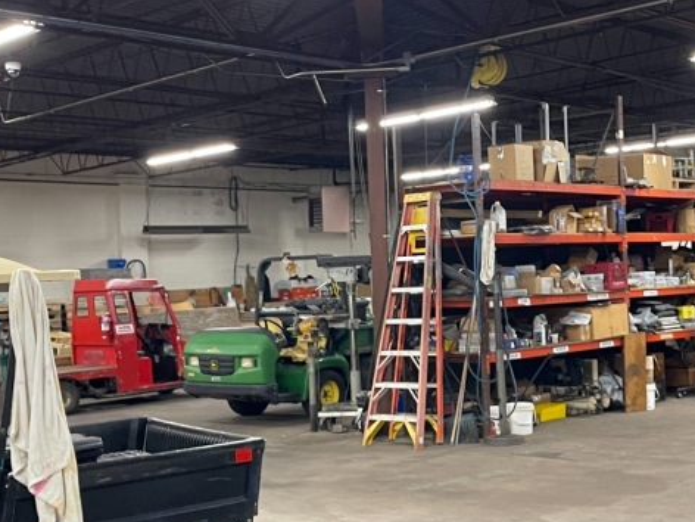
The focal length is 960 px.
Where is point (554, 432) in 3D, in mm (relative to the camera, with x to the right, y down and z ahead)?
(2245, 1859, 10197)

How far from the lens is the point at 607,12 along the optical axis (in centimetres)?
1148

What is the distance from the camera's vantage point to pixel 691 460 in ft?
27.1

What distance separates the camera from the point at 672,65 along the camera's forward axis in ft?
58.2

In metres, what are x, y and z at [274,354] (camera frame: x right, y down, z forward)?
(-0.85, 1.12, 11.55)

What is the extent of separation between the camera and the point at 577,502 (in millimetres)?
6970

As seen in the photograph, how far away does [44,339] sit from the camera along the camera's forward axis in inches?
150

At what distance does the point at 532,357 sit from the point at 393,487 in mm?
3649

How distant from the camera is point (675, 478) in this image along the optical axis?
7.58 metres

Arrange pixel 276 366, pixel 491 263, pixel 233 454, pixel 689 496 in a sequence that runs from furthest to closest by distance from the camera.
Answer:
1. pixel 276 366
2. pixel 491 263
3. pixel 689 496
4. pixel 233 454

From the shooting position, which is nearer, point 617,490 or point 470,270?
point 617,490

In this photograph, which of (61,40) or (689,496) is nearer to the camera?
(689,496)

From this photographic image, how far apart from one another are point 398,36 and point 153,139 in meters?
11.1

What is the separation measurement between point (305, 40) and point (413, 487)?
912 centimetres

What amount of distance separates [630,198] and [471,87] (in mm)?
4288

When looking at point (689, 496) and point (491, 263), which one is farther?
point (491, 263)

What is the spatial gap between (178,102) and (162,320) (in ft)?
24.8

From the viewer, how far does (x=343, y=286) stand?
468 inches

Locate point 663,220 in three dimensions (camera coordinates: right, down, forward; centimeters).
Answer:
(456, -58, 1349)

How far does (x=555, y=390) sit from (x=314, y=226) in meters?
18.0

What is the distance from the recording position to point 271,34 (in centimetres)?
1451

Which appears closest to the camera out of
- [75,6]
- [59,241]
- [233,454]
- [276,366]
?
[233,454]

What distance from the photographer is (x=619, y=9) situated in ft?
37.1
